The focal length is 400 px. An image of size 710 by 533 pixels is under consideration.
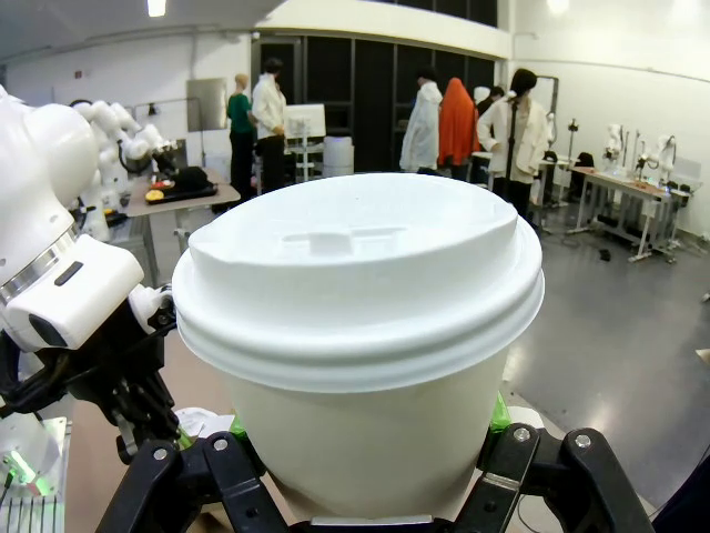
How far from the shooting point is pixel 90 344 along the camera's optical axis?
0.22m

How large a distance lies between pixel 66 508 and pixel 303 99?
6299 millimetres

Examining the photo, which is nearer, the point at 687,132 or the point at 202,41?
the point at 687,132

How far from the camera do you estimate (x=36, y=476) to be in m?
0.55

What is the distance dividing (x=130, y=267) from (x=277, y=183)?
13.946 feet

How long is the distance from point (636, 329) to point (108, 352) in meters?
3.18

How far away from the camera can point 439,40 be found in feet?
19.72

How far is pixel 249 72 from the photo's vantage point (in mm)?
5410

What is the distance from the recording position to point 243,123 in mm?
4260

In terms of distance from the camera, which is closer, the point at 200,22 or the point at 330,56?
the point at 200,22

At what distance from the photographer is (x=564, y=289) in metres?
3.07

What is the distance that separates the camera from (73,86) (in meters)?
4.29

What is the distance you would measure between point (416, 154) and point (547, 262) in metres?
1.61

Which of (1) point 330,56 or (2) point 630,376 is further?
(1) point 330,56

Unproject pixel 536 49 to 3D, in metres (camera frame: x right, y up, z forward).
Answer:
(3.181, 3.962, 5.848)

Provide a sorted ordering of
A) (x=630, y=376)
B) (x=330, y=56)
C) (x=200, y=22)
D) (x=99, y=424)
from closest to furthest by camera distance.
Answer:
(x=99, y=424) → (x=630, y=376) → (x=200, y=22) → (x=330, y=56)

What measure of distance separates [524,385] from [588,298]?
1372mm

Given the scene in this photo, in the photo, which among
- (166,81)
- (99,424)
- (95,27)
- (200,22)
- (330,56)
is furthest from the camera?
(330,56)

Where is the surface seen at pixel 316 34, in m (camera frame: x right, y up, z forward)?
(-0.603, 3.736, 5.536)

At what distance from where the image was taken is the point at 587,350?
229.9 cm

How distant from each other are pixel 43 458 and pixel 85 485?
0.872 ft

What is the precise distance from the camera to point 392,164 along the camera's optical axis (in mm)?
6679

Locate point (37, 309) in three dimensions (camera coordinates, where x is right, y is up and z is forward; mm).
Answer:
(-172, -19, 170)
